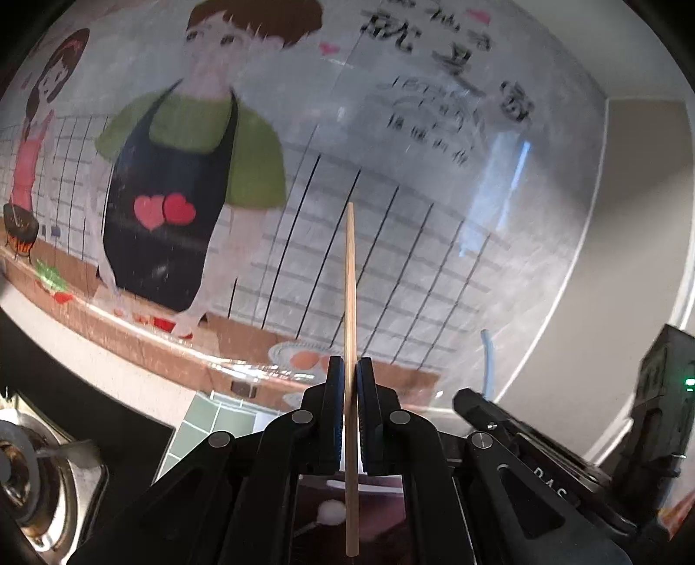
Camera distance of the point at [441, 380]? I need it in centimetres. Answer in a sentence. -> Looking through the camera, the point at [441, 380] is about 34.6 centimetres away.
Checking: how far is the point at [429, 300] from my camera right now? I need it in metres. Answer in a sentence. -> The z-distance from the camera to the point at [429, 300] is 0.298 metres.
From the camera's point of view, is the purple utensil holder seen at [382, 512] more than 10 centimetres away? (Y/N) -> Y
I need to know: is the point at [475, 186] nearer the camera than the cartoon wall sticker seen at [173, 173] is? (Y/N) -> N
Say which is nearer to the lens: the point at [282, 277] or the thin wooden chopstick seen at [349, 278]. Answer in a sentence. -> Of the point at [282, 277] and the thin wooden chopstick seen at [349, 278], the camera is closer to the thin wooden chopstick seen at [349, 278].
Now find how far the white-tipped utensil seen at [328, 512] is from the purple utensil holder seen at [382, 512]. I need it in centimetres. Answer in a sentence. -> distance from the purple utensil holder seen at [382, 512] to the white-tipped utensil seen at [328, 512] is roughly 4.4 centimetres
